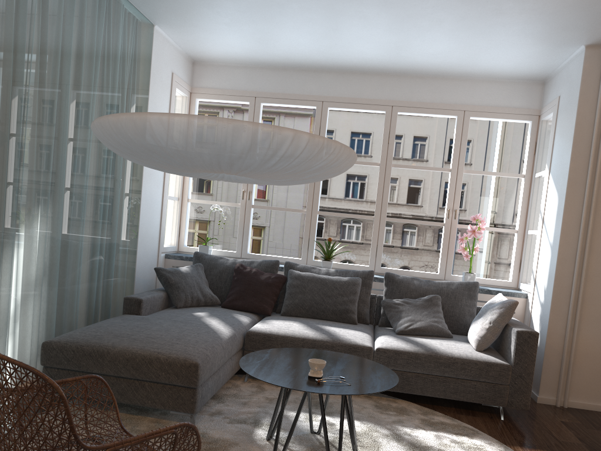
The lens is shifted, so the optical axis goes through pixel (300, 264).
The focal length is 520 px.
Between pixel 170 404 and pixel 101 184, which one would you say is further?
pixel 101 184

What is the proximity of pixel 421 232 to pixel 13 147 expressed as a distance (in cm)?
5656

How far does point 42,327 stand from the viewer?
3328 mm

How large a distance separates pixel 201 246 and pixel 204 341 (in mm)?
2067

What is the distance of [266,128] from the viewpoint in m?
2.29

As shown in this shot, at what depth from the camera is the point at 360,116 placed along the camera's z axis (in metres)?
59.8

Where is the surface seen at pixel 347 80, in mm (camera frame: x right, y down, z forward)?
(468, -1819, 5140)

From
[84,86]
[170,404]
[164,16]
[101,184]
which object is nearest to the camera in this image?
[170,404]

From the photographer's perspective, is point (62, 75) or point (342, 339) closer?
point (62, 75)

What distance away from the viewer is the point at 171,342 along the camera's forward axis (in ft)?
10.4

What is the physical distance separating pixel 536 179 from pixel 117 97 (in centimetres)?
1465

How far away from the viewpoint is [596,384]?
4.08 m

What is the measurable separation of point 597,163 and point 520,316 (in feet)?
4.87

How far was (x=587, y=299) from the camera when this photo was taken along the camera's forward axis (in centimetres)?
405

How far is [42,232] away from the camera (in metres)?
3.22

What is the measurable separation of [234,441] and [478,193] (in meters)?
56.2

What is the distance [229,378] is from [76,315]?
46.9 inches

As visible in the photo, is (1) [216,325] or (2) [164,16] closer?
(1) [216,325]

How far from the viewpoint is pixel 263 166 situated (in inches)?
99.2

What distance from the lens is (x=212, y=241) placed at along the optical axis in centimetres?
6415

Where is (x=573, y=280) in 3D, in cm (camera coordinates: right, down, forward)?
(213, 13, 405)

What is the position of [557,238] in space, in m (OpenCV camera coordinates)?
(2.03, -0.21, 4.09)

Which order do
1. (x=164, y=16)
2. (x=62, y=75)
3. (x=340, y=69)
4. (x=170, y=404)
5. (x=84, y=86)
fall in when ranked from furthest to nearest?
(x=340, y=69) → (x=164, y=16) → (x=84, y=86) → (x=62, y=75) → (x=170, y=404)
